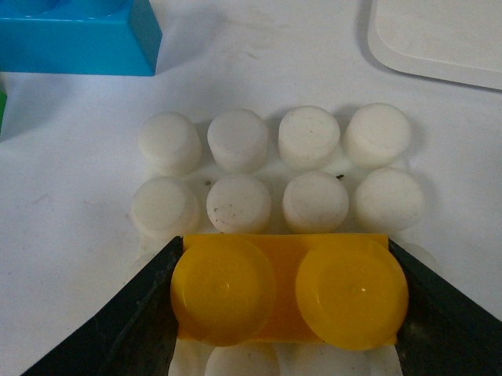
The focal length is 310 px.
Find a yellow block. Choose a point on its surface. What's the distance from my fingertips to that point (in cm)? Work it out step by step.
Where the fingertips would meet: pixel (281, 249), depth ≈ 10.2 cm
Yellow block: pixel (333, 289), depth ≈ 7.1 cm
Ahead = object depth - fingertip depth = 7.1 - 10.2 = -3.1 cm
Right of the fingertips ≈ 0.9 cm
Down from the fingertips ≈ 0.4 cm
Total distance = sqrt(ahead^2 + right^2 + down^2) = sqrt((-3.1)^2 + 0.9^2 + 0.4^2) = 3.3 cm
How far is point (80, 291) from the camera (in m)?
0.137
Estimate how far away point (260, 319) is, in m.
0.072
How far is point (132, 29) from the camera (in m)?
0.144
